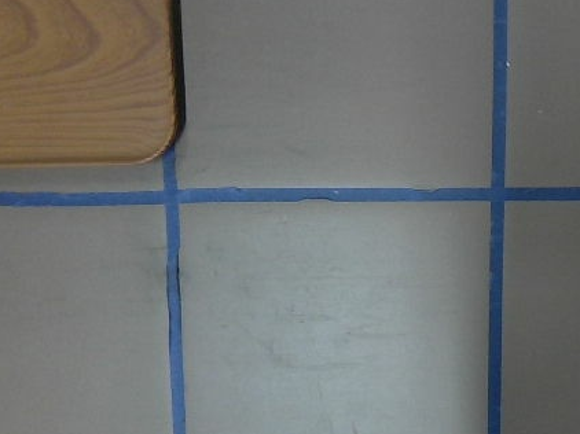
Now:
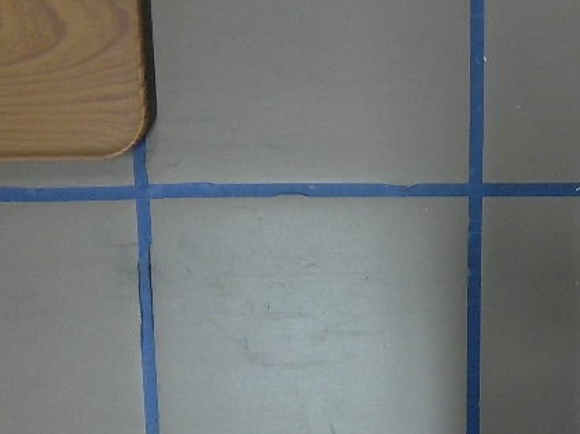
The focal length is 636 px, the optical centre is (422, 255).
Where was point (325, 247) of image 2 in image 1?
[348, 251]
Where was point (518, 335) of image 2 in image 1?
[540, 339]
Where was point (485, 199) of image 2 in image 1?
[507, 203]
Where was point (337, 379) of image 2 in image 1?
[360, 381]
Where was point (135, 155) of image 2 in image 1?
[165, 161]
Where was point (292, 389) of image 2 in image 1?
[315, 390]
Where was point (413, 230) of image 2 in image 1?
[435, 233]
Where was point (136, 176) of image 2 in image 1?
[166, 181]
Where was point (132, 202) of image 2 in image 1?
[162, 207]
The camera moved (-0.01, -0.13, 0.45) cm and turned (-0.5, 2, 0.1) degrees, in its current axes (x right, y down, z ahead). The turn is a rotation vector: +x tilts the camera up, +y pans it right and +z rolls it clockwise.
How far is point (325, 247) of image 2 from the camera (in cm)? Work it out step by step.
Same point in image 1: (348, 251)
Lens distortion: small
With the camera's turn undone = (348, 251) rotated by (0.5, -2, -0.1) degrees = (325, 246)
Parallax in y = 246 − 247 = -1 px, too small to triangulate
Estimated depth ≈ 46.6 cm
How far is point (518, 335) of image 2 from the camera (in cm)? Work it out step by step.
Same point in image 1: (540, 339)
Lens distortion: small
With the camera's turn undone = (540, 339) rotated by (0.5, -2, -0.1) degrees = (517, 333)
Parallax in y = 333 − 335 = -2 px, too small to triangulate
Estimated depth ≈ 47.3 cm
